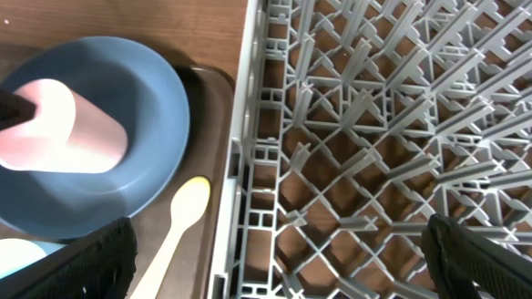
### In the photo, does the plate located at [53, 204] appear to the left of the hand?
yes

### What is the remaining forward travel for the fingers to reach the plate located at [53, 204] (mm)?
163 mm

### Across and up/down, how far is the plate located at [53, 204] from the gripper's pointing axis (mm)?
left by 221 mm / down by 115 mm

